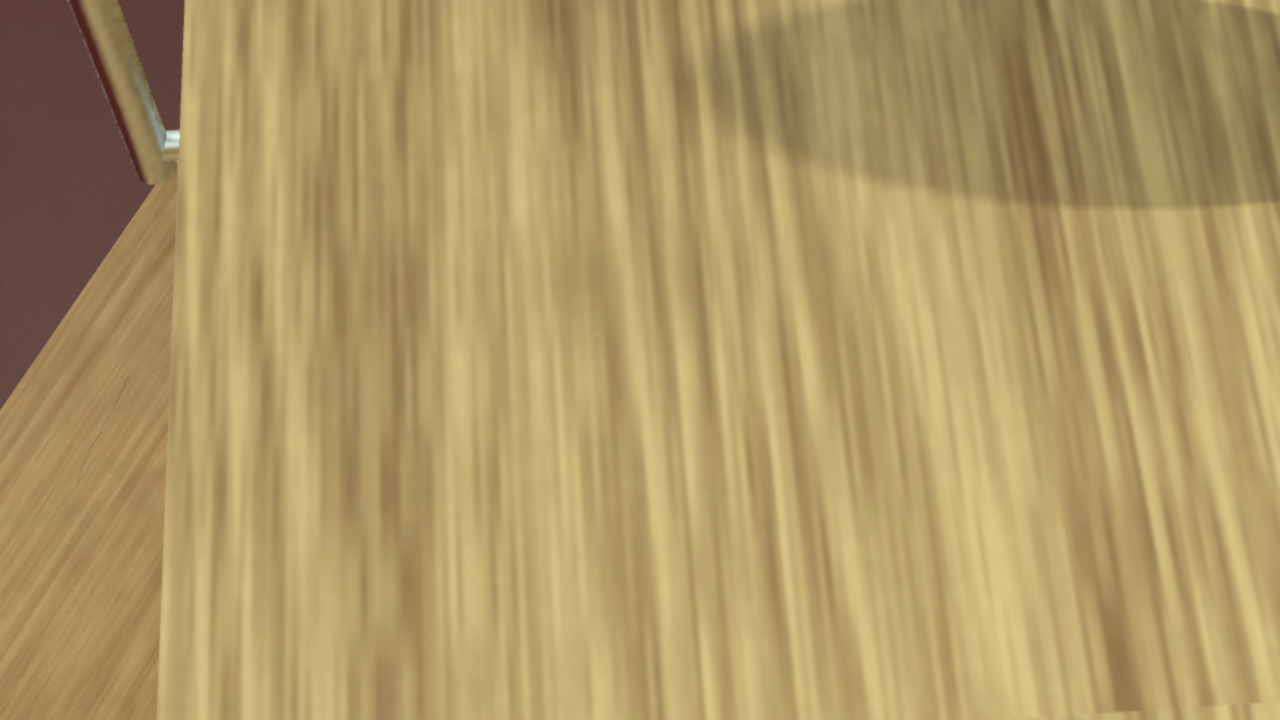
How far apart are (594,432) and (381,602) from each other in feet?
0.135

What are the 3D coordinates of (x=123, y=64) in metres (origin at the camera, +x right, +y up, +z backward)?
(-0.123, 0.070, -0.520)

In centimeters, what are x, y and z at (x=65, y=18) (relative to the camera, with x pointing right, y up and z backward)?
(-16.2, 9.7, -61.7)

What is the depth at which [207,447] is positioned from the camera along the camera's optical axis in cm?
32.9

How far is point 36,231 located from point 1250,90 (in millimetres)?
346

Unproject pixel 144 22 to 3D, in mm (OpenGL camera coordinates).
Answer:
(-140, 95, -616)

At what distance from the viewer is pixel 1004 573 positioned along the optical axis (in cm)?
31.9

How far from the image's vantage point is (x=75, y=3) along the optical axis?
1.632 ft

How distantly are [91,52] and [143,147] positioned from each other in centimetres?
4.0

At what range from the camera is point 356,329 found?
0.339m

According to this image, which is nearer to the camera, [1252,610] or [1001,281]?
[1252,610]

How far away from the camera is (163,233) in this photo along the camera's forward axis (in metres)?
0.581

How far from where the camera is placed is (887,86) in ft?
1.177

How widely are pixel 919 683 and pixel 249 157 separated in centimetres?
13.6

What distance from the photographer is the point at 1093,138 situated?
0.354 metres

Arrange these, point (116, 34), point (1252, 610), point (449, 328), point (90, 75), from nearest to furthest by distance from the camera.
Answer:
point (1252, 610) < point (449, 328) < point (116, 34) < point (90, 75)

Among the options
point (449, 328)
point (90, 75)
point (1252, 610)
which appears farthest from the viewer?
point (90, 75)

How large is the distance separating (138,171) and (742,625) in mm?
298

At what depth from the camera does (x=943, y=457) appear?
328 millimetres

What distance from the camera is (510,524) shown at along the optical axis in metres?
0.323

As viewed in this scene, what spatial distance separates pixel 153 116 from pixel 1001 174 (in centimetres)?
26.5

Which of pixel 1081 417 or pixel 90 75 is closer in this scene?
pixel 1081 417
